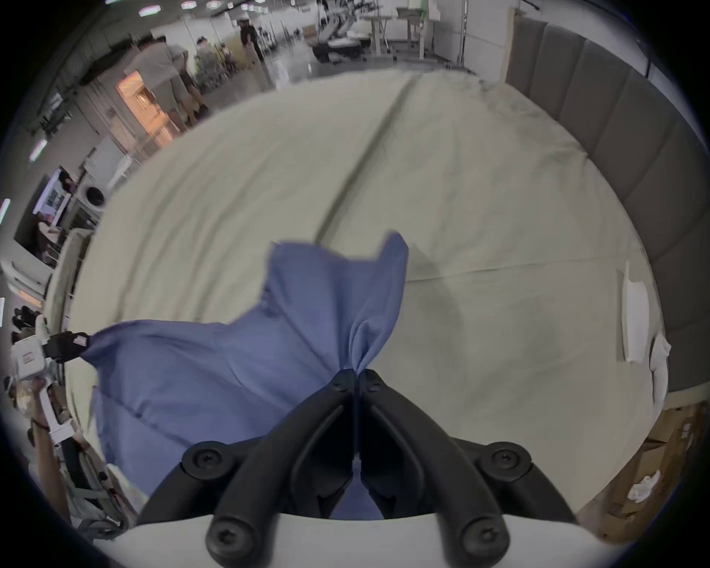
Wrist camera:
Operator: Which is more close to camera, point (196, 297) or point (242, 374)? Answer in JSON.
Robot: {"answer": "point (242, 374)"}
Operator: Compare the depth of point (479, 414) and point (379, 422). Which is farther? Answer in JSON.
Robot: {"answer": "point (479, 414)"}
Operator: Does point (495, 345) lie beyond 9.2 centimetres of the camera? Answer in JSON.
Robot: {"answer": true}
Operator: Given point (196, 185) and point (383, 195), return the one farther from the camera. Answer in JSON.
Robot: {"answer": "point (196, 185)"}
